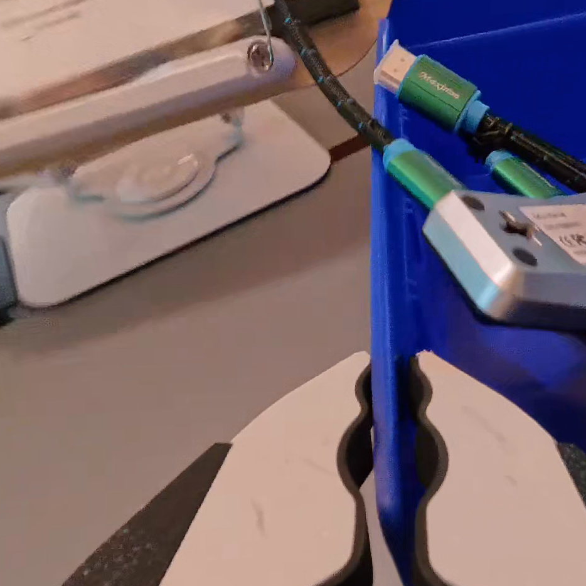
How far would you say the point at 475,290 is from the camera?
124 millimetres

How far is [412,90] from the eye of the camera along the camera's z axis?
0.661ft

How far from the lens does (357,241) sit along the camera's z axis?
1.054 feet

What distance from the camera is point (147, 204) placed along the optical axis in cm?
40.5
